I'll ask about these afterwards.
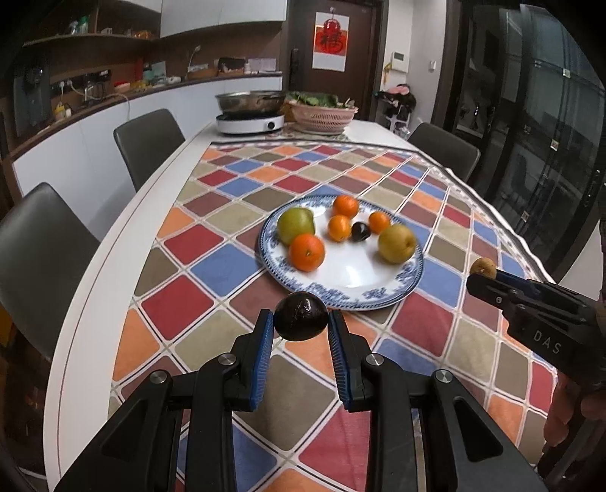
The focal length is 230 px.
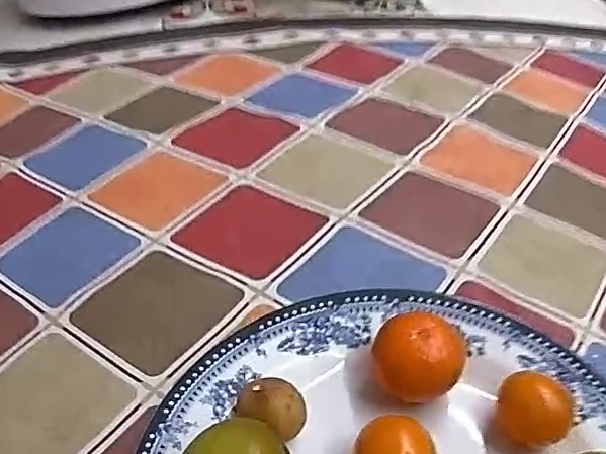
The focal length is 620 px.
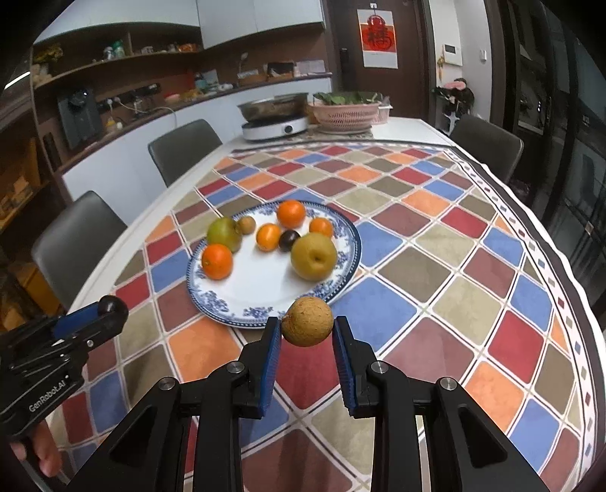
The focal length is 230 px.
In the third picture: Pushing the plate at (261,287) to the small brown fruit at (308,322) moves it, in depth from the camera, closer
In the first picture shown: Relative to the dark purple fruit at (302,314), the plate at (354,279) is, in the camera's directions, 6.1 cm to the right, 0.3 cm up and 15.2 cm forward.
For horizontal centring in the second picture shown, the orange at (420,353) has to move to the left.
